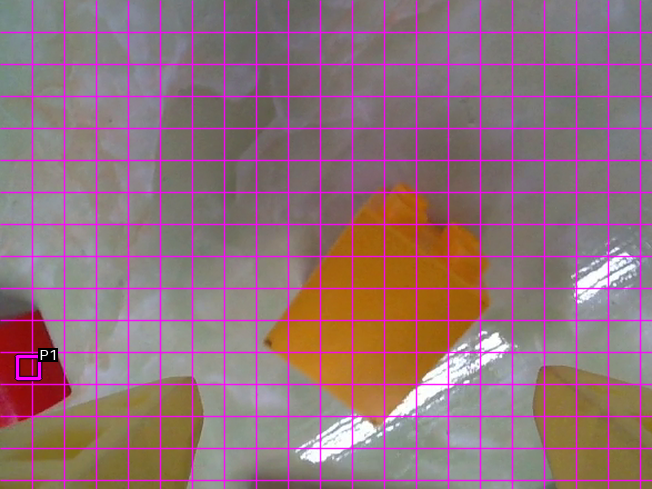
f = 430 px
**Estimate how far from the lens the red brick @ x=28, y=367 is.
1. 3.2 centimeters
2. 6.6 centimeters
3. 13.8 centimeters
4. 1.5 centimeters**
3

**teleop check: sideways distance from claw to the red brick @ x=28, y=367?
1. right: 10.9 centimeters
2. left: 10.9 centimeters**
2

